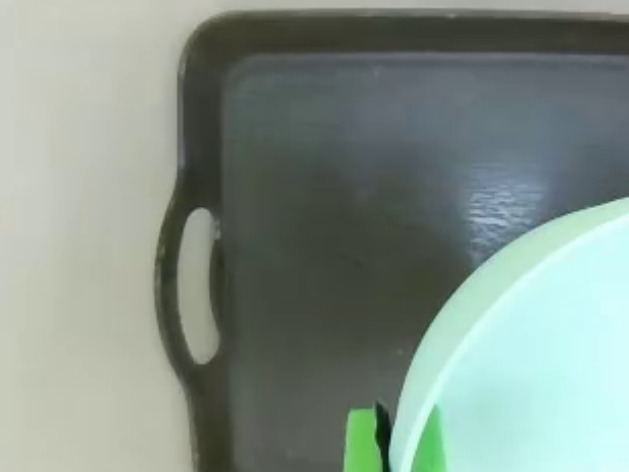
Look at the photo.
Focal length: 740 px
camera distance difference pixel column 544, row 153 vs pixel column 556, row 399 = 0.223 m
point-to-point distance pixel column 556, row 399–pixel column 94, row 167 = 0.307 m
pixel column 489, row 94 depth value = 0.389 m
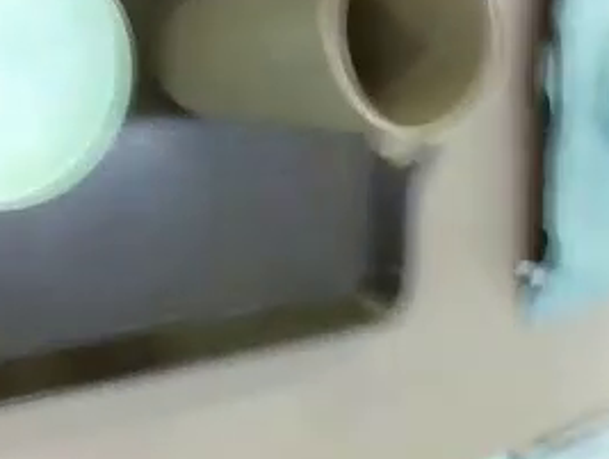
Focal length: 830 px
camera distance difference pixel column 550, row 368 vs pixel column 293, row 437 = 0.152 m
point-to-point distance pixel column 290, row 213–pixel column 550, row 368 = 0.304 m
pixel column 356, row 140 depth value = 0.503 m
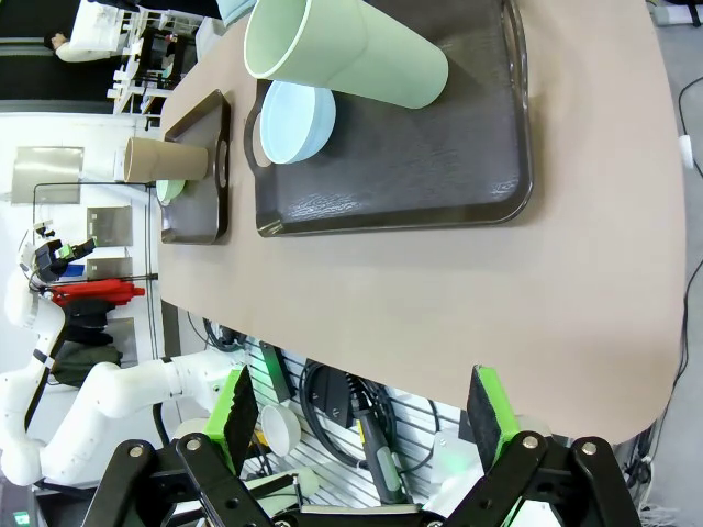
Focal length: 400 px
camera distance difference pixel column 288, row 195 vs pixel column 527, row 265 = 0.229 m
point-to-point distance pixel column 683, row 172–pixel column 219, row 331 = 1.033 m
pixel column 194, row 126 depth value = 0.789 m
